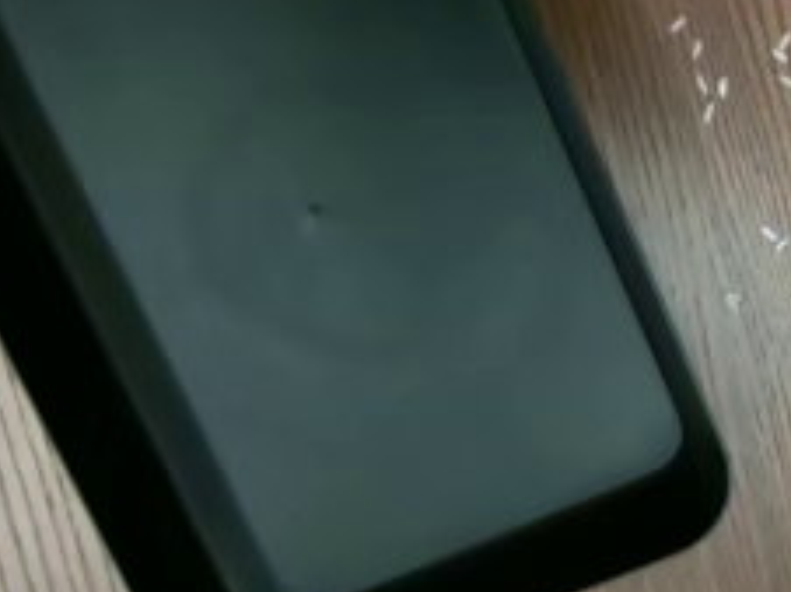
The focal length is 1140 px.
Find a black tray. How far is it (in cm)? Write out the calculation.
Position in the image: (187, 15)
Edge pixels: (5, 340), (565, 91)
Span in the image = √((565 - 5)² + (340 - 91)²) = 613 px
Real span ≈ 19.1 cm
Depth = focal length × real span / span in the image = 1140 × 19.1 / 613 = 35.5 cm
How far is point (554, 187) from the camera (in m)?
0.369
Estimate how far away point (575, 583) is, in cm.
37.4
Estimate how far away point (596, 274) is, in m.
0.374
